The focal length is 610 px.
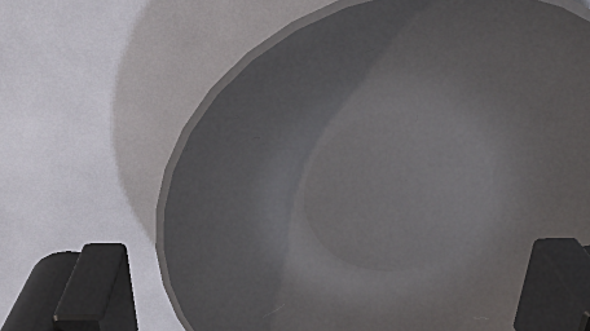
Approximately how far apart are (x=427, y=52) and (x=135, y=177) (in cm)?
13.0

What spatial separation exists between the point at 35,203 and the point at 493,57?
198 mm

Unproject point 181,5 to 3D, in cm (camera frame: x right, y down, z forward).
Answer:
(-4.3, -6.0, 22.6)

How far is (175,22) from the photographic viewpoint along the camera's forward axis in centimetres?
22.9

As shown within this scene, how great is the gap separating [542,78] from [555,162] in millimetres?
41

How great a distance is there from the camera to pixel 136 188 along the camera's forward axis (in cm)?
26.1

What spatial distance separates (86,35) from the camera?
229mm

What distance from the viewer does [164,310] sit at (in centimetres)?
29.2

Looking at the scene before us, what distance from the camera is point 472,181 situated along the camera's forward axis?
26.2cm

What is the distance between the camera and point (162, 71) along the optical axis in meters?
0.237

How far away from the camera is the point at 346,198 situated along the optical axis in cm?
26.3

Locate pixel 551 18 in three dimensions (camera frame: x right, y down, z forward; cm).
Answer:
(8.2, -4.7, 20.1)

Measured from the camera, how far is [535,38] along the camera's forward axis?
0.214 meters

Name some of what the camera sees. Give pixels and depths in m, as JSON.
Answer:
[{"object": "bowl", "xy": [409, 192], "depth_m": 0.263}]
